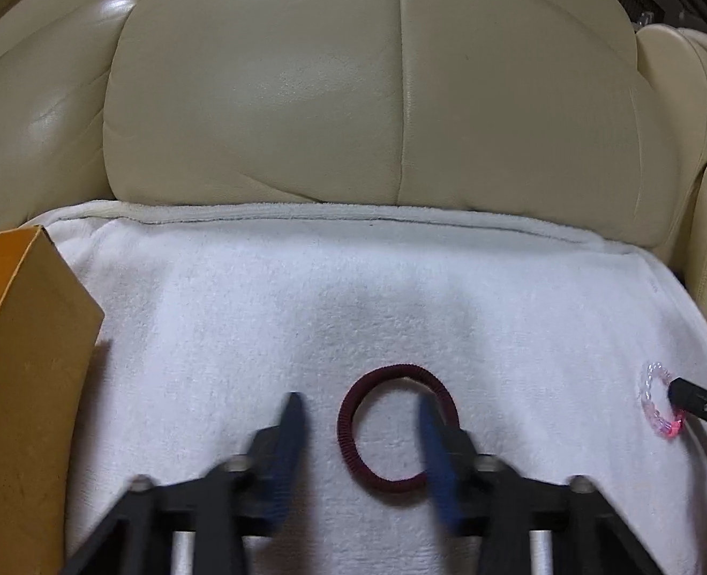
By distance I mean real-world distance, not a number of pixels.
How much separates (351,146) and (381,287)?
95mm

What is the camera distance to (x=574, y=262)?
0.222 m

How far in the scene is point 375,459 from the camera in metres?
0.112

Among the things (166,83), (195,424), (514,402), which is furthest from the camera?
(166,83)

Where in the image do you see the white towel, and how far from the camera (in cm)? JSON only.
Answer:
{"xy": [262, 315], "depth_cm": 15.5}

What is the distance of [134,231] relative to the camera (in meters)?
0.195

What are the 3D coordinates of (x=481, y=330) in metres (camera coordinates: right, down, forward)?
(0.067, 0.022, 0.161)

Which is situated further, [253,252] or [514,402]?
[253,252]

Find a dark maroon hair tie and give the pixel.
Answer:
[397, 427]

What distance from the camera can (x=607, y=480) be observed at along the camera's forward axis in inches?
4.20

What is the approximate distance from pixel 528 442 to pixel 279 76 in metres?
0.251

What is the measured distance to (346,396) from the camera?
12.6cm

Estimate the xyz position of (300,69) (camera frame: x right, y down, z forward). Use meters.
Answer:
(-0.035, -0.144, 0.180)

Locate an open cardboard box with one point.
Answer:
(21, 379)

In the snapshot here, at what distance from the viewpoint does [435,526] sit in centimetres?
9.4

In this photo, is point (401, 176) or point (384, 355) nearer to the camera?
point (384, 355)

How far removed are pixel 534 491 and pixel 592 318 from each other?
168 mm

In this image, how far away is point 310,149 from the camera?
0.653 ft

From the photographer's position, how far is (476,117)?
196 mm

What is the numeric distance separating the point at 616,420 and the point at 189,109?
0.336m

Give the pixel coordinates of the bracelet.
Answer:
(654, 398)
